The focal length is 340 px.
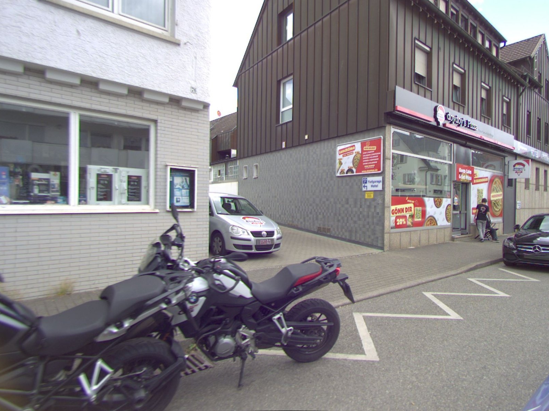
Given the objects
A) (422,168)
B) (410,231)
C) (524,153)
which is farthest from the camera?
(524,153)

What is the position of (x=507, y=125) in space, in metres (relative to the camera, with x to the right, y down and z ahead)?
(11.64, -3.87, 16.44)

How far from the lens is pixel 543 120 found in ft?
67.0

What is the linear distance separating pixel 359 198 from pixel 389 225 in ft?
4.55

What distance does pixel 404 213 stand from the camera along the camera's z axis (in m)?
10.7

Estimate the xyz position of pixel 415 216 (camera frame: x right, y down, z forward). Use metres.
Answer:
(4.68, 0.35, 11.13)

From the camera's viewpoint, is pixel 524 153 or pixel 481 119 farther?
pixel 524 153

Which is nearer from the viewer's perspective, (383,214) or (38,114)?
(38,114)

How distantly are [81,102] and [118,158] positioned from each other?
393cm

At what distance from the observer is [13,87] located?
4674 millimetres

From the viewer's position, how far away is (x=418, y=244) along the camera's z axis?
11259 millimetres

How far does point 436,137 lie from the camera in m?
12.1

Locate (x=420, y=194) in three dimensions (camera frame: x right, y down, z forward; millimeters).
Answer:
(5952, -444, 13645)

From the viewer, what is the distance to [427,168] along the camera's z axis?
15519 millimetres

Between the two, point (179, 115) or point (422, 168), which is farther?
point (422, 168)

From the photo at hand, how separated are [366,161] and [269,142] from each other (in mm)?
6104

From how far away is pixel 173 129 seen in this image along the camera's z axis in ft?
19.8

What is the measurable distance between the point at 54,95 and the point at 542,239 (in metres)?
10.4

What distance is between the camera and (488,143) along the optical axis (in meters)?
15.2

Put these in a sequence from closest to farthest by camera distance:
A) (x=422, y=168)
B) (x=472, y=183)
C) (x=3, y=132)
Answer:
(x=3, y=132)
(x=472, y=183)
(x=422, y=168)

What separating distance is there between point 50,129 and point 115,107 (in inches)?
144

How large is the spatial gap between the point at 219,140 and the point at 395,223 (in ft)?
98.8

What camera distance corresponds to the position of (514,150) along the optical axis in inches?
672
